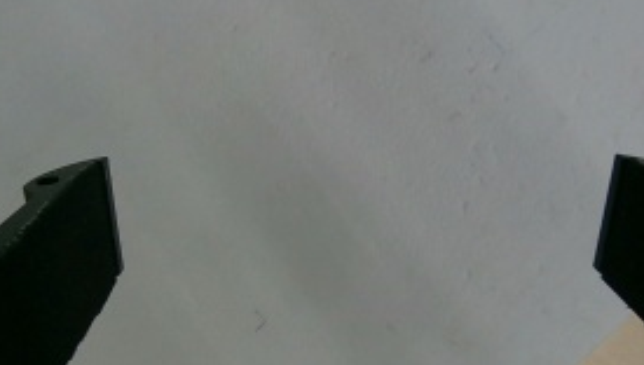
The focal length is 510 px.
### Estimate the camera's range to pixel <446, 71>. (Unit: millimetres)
Maybe 206 mm.

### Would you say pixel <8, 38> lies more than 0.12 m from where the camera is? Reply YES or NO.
YES

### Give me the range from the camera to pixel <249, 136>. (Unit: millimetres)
Approximately 199 mm.

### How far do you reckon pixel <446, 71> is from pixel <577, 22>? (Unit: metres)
Approximately 0.060 m.

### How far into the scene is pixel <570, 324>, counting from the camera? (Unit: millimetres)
Roughly 214 mm from the viewpoint.

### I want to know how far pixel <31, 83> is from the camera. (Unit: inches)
Somewhere near 7.5 in.

